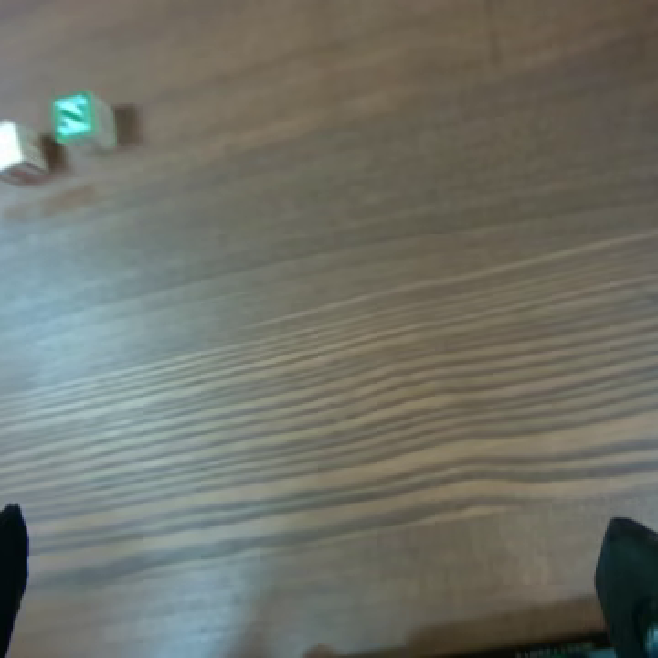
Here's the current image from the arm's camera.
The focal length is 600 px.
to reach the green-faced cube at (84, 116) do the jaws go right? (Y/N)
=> N
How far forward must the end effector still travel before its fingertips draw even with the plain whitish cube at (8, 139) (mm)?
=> ~350 mm
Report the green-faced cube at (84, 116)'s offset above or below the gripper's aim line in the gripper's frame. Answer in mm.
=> 36 mm up
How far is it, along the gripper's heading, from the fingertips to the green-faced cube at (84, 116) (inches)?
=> ~13.6 in
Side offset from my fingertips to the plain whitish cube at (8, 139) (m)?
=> 0.212 m left
